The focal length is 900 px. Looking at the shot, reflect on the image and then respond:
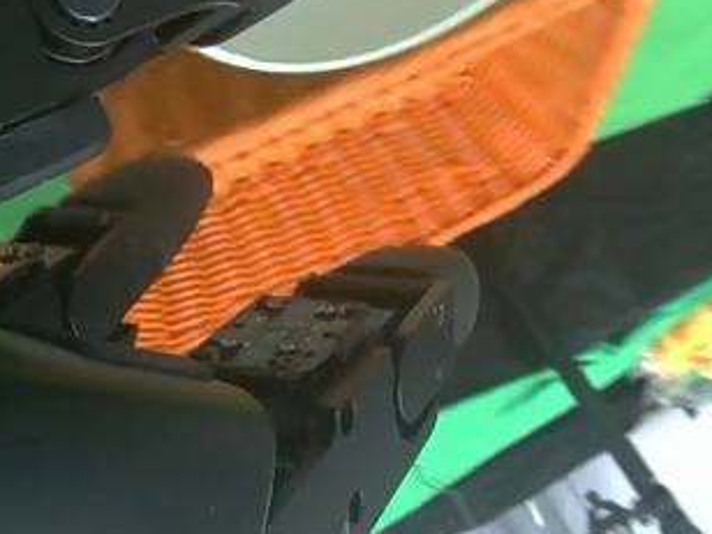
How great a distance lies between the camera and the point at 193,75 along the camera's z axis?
363mm

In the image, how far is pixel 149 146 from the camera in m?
0.337

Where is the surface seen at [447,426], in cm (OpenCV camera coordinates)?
(9.5, 16.8, 97.6)

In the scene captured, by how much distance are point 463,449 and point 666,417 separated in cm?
96.5

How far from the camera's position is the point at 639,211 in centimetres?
100.9

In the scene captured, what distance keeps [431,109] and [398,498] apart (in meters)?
0.680

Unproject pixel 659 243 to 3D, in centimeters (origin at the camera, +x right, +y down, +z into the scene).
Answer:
(32.6, -2.6, 99.6)

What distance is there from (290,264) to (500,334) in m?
0.526

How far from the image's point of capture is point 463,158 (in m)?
0.517

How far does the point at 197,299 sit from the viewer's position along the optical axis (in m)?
0.456

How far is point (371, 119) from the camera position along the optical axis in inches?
19.71

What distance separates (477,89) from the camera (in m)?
0.520

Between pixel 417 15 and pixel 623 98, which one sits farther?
pixel 623 98

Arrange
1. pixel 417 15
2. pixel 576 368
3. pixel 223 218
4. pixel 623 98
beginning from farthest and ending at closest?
pixel 576 368 > pixel 623 98 > pixel 223 218 > pixel 417 15

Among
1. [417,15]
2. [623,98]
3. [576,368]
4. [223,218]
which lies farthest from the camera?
[576,368]

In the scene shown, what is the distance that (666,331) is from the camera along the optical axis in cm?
104.6

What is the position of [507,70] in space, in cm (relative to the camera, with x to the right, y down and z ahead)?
(8.6, -11.2, 51.3)

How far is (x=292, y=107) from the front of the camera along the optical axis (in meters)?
0.339

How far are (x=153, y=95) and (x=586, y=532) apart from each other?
136.2 centimetres

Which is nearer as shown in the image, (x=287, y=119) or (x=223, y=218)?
(x=287, y=119)

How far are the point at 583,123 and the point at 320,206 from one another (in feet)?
0.497

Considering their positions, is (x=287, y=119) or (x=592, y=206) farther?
(x=592, y=206)
